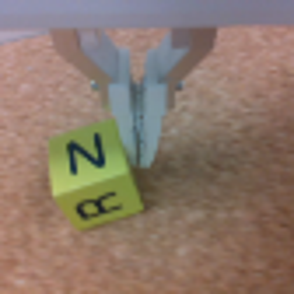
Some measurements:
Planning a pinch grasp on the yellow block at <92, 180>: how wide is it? 33 millimetres
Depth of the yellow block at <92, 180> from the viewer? 156 millimetres
